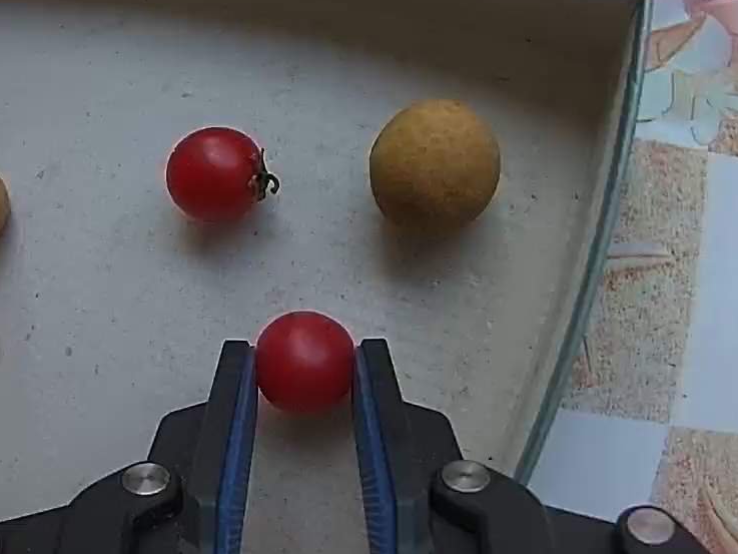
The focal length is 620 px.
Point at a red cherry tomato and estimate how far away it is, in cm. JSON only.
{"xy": [217, 175], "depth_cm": 13.1}
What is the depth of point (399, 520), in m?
0.070
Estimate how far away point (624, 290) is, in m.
0.122
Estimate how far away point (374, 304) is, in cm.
13.5
